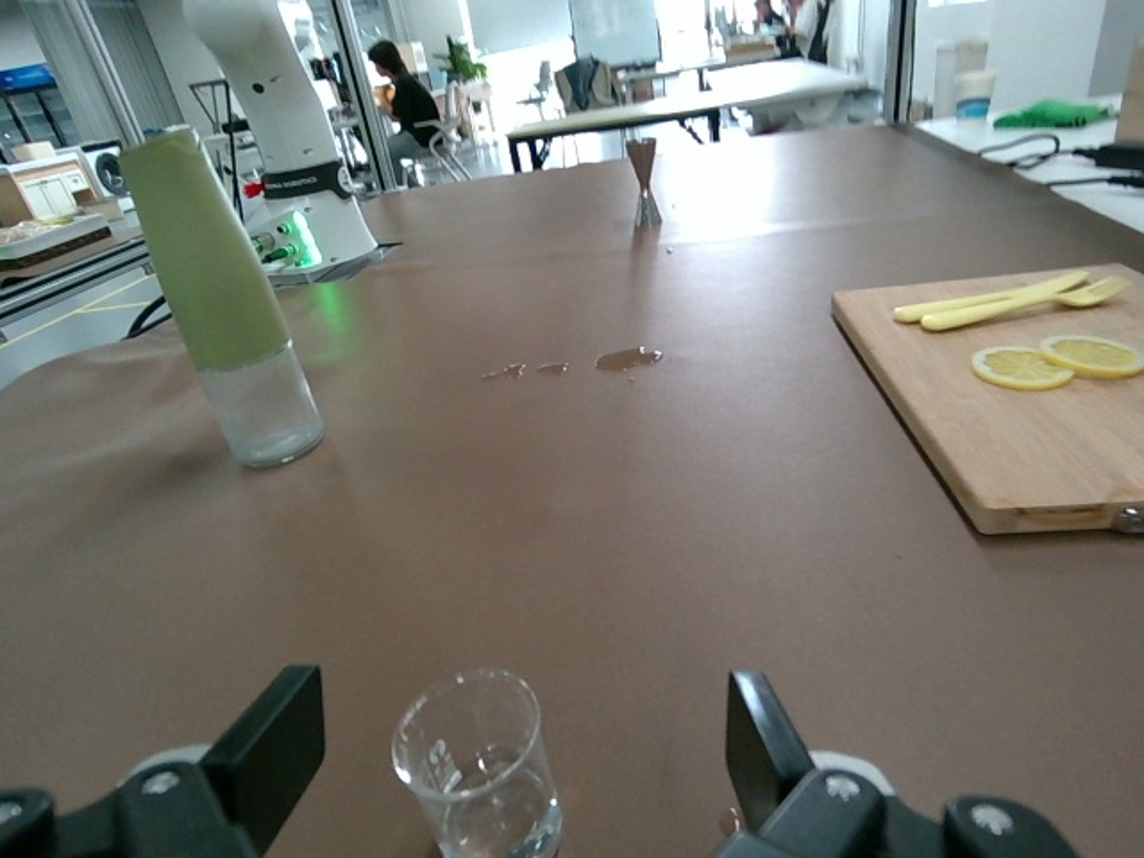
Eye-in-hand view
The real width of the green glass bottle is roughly 2.6 in.
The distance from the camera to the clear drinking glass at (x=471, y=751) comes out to 10.6 in.
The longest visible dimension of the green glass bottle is 9.2 in.
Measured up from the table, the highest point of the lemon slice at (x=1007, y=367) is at 0.9 in.
